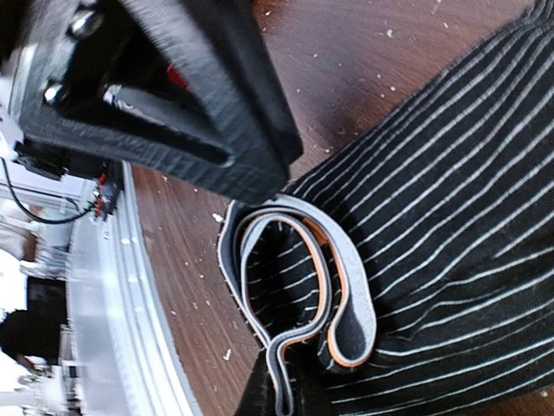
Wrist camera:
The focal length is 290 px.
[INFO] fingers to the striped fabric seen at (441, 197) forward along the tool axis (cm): 0.7
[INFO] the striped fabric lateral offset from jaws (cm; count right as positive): +4.4
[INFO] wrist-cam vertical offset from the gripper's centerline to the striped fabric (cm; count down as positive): -5.9
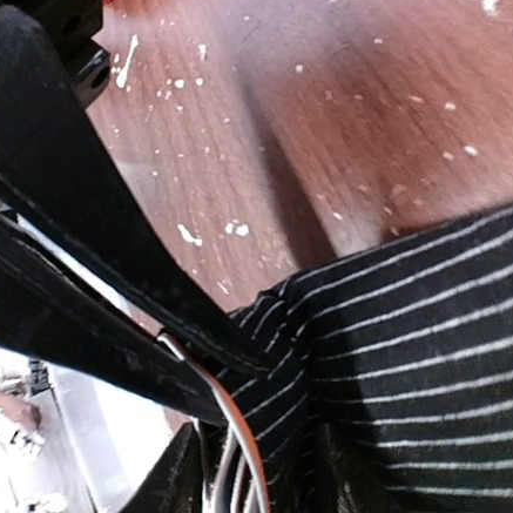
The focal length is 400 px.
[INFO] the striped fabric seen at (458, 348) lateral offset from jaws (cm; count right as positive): +3.6
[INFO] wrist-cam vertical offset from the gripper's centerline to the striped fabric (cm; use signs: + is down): -4.0
